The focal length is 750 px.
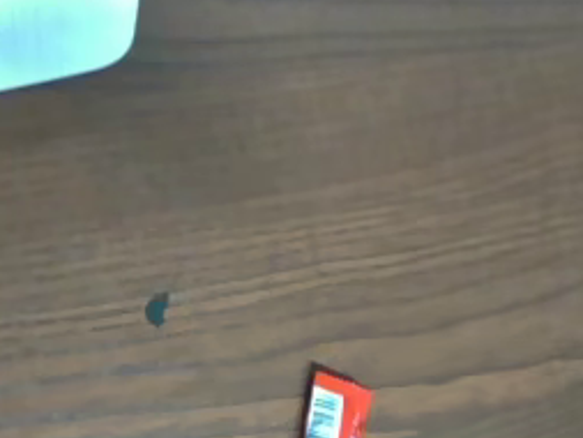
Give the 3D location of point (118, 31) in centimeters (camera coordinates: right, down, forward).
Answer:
(-7.8, -8.4, 33.4)

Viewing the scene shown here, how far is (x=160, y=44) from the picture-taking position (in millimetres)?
373

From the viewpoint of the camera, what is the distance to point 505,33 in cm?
44.9

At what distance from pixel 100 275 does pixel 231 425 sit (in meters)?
0.091

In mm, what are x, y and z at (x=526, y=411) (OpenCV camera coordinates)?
(118, 98, 389)

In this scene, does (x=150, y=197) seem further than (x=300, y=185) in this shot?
No

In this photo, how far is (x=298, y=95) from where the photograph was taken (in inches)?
15.44

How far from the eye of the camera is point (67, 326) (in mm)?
321

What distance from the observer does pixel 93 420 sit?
0.313 meters

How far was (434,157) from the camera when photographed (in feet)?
1.347

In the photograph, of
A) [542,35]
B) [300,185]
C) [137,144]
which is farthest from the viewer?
[542,35]

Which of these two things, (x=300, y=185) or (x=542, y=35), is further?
(x=542, y=35)

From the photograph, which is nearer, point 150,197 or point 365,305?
point 150,197

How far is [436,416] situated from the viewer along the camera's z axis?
371mm

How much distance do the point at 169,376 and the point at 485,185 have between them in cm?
19.9

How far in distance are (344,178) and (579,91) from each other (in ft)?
0.530

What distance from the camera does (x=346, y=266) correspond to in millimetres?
376

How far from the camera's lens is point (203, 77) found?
1.234 ft

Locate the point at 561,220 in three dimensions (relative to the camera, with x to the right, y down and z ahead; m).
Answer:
(0.145, 0.002, 0.428)

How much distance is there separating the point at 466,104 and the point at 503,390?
0.154 meters

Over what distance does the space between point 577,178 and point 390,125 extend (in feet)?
0.375

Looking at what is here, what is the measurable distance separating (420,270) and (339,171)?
65mm

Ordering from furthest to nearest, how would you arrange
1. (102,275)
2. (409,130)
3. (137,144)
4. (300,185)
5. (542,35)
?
(542,35)
(409,130)
(300,185)
(137,144)
(102,275)
